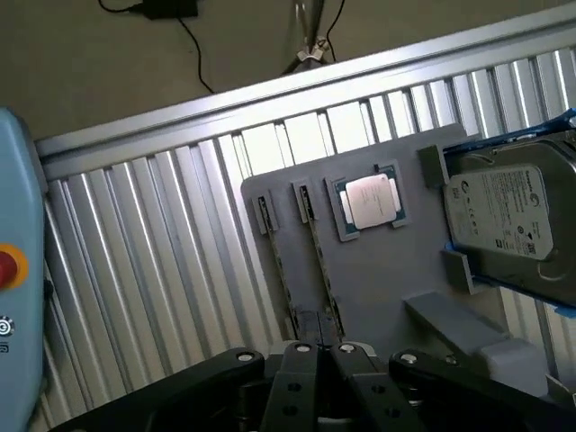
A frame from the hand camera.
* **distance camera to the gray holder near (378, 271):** 323 millimetres.
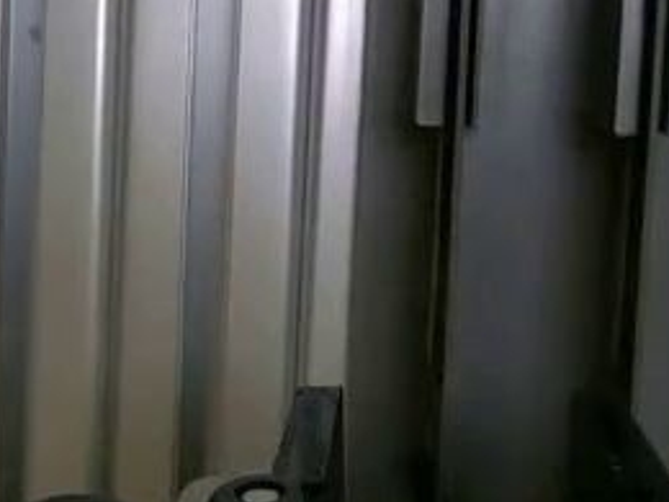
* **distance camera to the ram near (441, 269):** 210 millimetres.
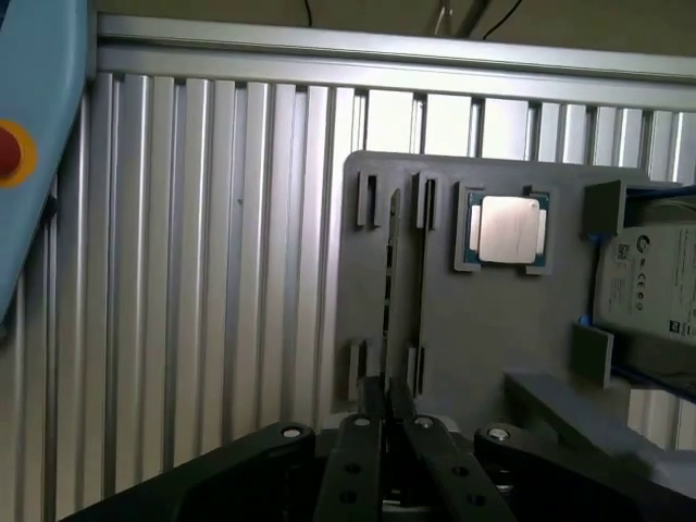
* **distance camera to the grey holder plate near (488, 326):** 290 millimetres.
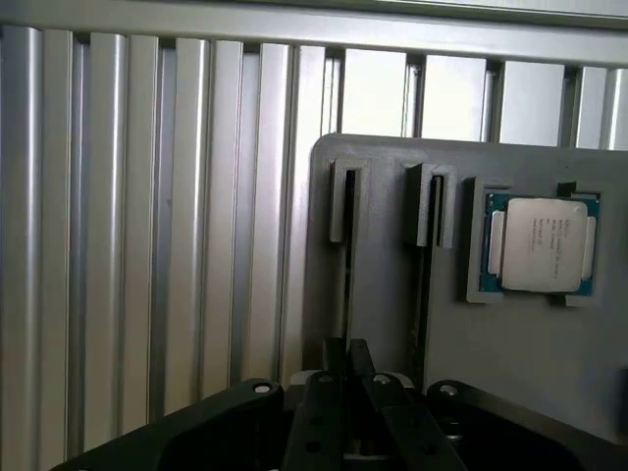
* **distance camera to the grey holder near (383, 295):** 187 millimetres.
